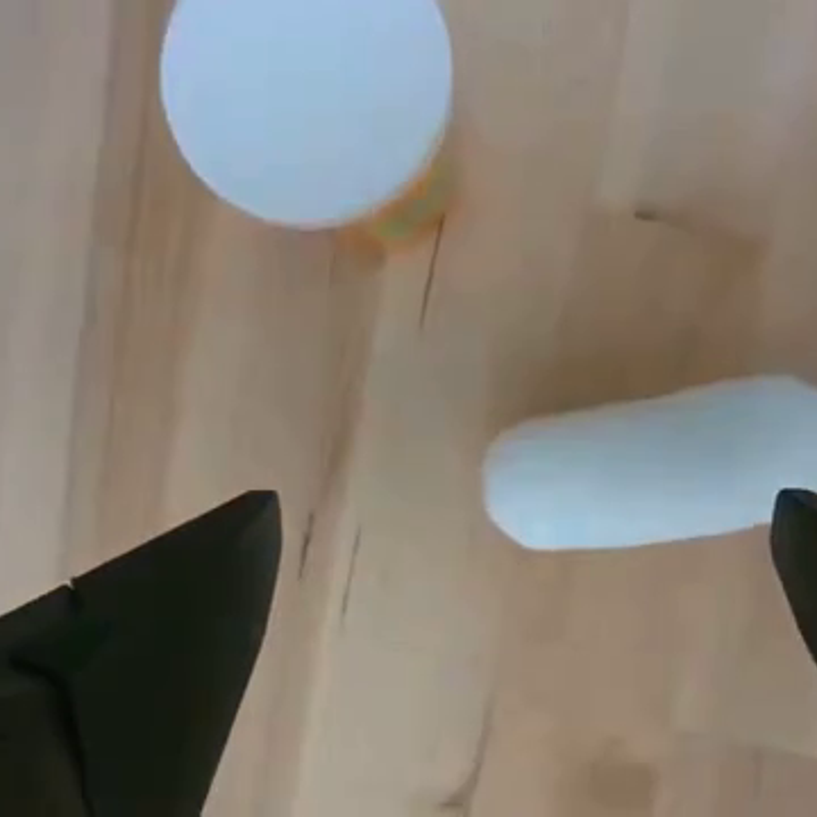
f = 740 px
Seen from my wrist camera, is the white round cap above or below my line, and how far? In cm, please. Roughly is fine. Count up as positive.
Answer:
6
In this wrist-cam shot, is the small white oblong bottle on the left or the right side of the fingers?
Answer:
right
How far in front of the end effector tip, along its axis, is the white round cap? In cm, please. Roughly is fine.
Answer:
5
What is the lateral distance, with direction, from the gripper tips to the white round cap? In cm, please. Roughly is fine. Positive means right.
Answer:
-4
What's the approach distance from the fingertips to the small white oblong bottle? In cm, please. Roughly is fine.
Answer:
7
